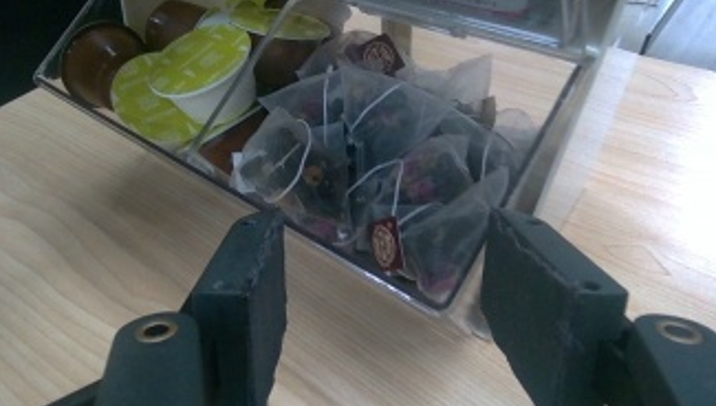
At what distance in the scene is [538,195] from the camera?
0.586 feet

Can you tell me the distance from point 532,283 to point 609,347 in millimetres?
16

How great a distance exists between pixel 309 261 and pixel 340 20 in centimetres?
12.9

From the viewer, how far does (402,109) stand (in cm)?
20.9

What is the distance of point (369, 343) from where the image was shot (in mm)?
222

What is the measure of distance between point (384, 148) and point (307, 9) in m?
0.088

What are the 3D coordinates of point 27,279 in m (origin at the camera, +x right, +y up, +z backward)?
(-0.184, -0.042, -0.259)

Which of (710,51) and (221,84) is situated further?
(710,51)

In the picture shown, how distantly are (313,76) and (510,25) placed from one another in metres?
0.106

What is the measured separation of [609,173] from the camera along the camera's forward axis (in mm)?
296

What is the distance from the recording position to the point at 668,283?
0.238 metres

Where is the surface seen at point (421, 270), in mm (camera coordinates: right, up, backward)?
(23, -24, -170)

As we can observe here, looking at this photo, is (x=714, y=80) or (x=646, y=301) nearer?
(x=646, y=301)

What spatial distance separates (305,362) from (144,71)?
16.9 centimetres

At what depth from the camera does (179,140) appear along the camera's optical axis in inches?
8.92

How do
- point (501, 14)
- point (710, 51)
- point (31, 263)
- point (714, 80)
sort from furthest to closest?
point (710, 51) > point (714, 80) > point (31, 263) > point (501, 14)

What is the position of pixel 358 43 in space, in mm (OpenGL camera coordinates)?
(0, 79, -241)

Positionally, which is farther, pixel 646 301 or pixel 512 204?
pixel 646 301

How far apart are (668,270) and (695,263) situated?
15mm

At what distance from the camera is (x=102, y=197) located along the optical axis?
0.997 feet

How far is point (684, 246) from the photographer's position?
25.4cm

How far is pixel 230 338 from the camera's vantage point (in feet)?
0.233

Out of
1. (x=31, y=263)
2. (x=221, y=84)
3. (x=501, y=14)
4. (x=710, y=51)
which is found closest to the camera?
(x=501, y=14)
